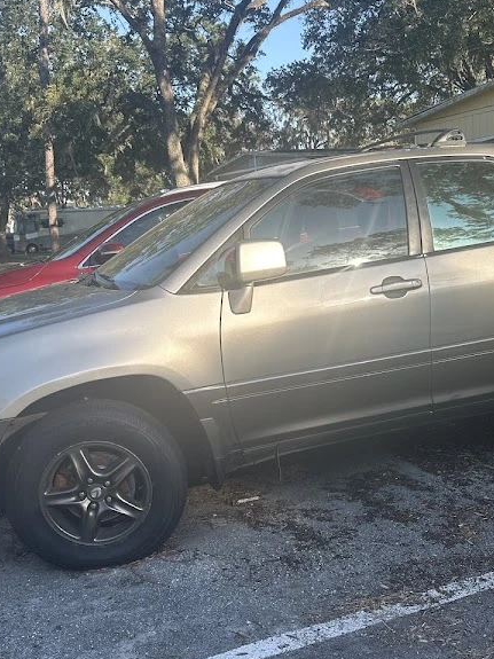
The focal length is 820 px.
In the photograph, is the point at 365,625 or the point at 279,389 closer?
the point at 365,625

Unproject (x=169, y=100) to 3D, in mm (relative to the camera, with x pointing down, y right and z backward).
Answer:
(-6837, -2313, -25354)

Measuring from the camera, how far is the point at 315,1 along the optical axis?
2568 cm

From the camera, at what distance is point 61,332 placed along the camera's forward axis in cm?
377

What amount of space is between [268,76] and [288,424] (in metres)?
28.5

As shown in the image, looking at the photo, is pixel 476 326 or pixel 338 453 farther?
pixel 338 453

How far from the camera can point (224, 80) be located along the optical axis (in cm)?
2743

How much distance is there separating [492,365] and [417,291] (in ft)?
2.10

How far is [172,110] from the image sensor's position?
25.4 meters

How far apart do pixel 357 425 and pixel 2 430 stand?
1.75 meters

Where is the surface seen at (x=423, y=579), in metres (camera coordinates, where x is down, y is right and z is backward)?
(1.08, 0.76, -3.45)

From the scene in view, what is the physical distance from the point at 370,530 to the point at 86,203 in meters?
59.5

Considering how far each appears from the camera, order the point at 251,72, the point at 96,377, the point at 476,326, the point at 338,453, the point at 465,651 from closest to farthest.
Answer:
the point at 465,651 → the point at 96,377 → the point at 476,326 → the point at 338,453 → the point at 251,72

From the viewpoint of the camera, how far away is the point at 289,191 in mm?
4288

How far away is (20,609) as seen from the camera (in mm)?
3475

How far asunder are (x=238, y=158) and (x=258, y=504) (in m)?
20.0

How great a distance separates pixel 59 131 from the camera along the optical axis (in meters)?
32.0

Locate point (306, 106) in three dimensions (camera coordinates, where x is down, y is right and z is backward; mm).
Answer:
(-8151, 2207, -30688)

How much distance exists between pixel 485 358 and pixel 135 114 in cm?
2888

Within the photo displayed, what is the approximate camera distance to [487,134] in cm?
1780

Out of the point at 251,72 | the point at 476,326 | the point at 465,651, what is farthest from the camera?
the point at 251,72

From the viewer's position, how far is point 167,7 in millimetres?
27280

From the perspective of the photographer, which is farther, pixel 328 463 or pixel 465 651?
pixel 328 463
